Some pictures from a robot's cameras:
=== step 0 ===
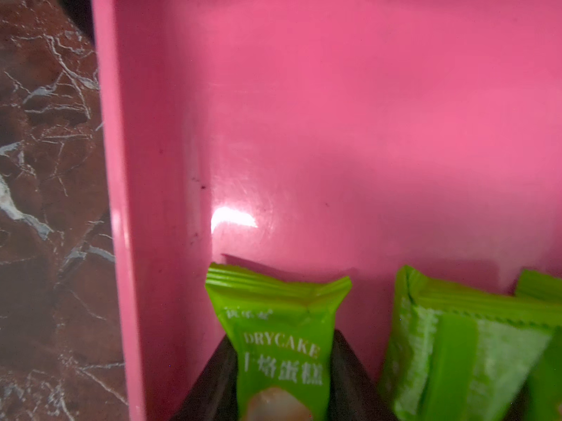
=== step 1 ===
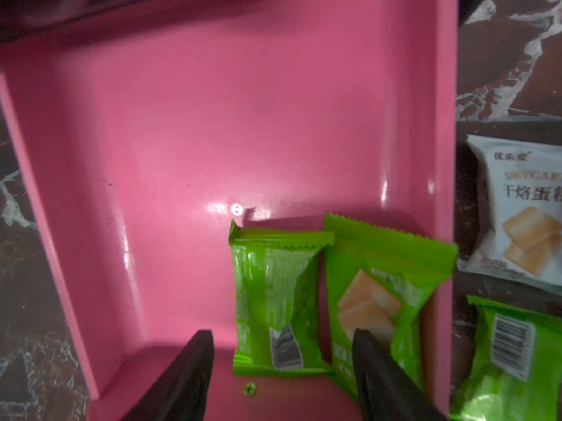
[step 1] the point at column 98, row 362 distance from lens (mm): 129
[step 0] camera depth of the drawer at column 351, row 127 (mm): 83
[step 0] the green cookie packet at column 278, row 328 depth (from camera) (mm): 77
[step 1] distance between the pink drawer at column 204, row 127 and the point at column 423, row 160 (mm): 97
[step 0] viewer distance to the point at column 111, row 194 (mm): 65
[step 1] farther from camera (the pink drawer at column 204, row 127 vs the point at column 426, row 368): pink drawer at column 204, row 127
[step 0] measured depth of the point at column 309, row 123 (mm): 85
